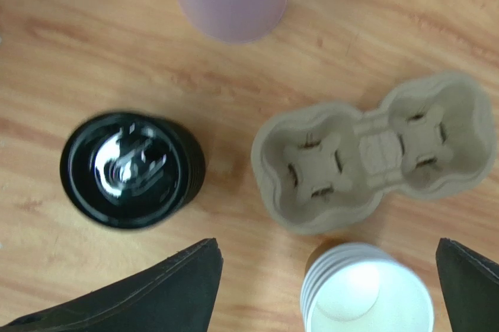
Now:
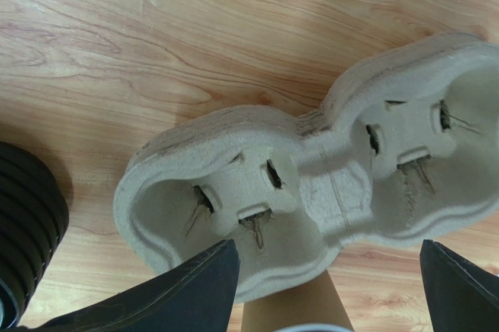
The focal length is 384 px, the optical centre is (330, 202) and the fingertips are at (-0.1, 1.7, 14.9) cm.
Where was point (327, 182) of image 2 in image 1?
[376, 140]
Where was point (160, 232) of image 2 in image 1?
[274, 165]
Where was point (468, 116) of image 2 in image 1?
[455, 122]
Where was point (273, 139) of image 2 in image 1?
[346, 108]
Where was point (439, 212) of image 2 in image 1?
[446, 177]
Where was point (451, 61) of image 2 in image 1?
[439, 76]
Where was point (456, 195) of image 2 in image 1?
[455, 169]
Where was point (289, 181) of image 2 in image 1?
[351, 150]
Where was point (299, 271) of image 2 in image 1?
[356, 211]
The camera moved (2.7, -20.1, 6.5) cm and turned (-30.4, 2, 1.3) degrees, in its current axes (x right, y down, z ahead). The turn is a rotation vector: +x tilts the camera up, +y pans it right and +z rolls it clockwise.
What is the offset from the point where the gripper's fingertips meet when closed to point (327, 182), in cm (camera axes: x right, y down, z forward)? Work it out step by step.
Same point in image 1: (376, 140)
Lens distortion: small
Corrected for the turn = (376, 140) rotated by (30.4, -2, -1.3) degrees = (368, -116)
Parallax in y = -116 - 182 = -298 px
Pixels from centre = -116 - 202 = -318 px
Depth = (focal length * move down - pixels from centre * move ahead) / parallax = (384 * (-20.1) - (-318) * 6.5) / (-298) = (-7718.4 - (-2067)) / (-298) = -5651.4 / (-298) = 19.0 cm
Right of the camera = (x - centre x) * depth / focal length = (327 - 330) * 19.0 / 384 = -0.1 cm
Down from the camera = (y - centre y) * depth / focal length = (182 - 202) * 19.0 / 384 = -1.0 cm
Offset = (right, down, depth) - fingertips = (-0.1, -1.0, 19.0) - (-0.1, 1.7, 14.9) = (0.0, -2.7, 4.1) cm
Between the fingers? no
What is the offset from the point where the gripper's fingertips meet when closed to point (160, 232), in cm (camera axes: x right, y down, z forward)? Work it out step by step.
Same point in image 1: (274, 165)
Lens distortion: small
Corrected for the turn = (274, 165) rotated by (30.4, -2, -1.3) degrees = (242, -75)
Parallax in y = -75 - 232 = -307 px
Pixels from centre = -75 - 202 = -277 px
Depth = (focal length * move down - pixels from centre * move ahead) / parallax = (384 * (-20.1) - (-277) * 6.5) / (-307) = (-7718.4 - (-1800.5)) / (-307) = -5917.9 / (-307) = 19.3 cm
Right of the camera = (x - centre x) * depth / focal length = (160 - 330) * 19.3 / 384 = -8.5 cm
Down from the camera = (y - centre y) * depth / focal length = (232 - 202) * 19.3 / 384 = 1.5 cm
Offset = (right, down, depth) - fingertips = (-8.5, 1.5, 19.3) - (-0.1, 1.7, 14.9) = (-8.4, -0.2, 4.4) cm
Between the fingers? no
